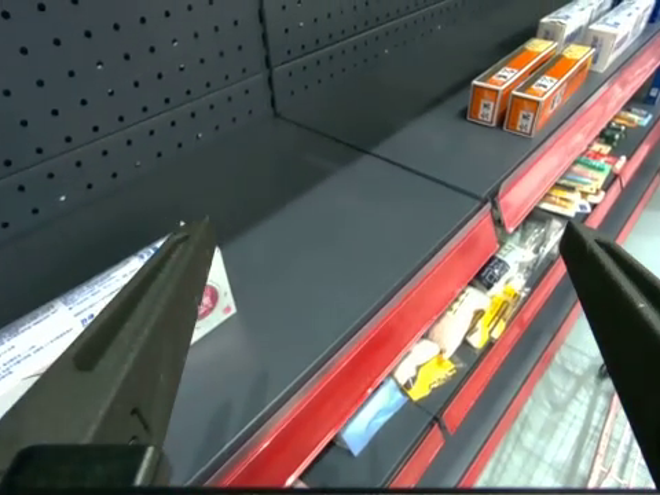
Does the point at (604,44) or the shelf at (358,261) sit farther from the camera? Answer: The point at (604,44).
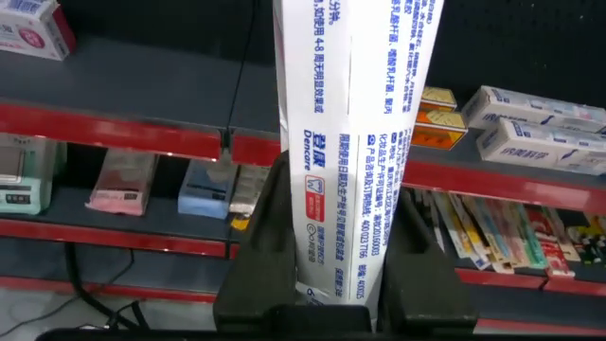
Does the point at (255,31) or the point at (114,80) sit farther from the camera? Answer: The point at (255,31).
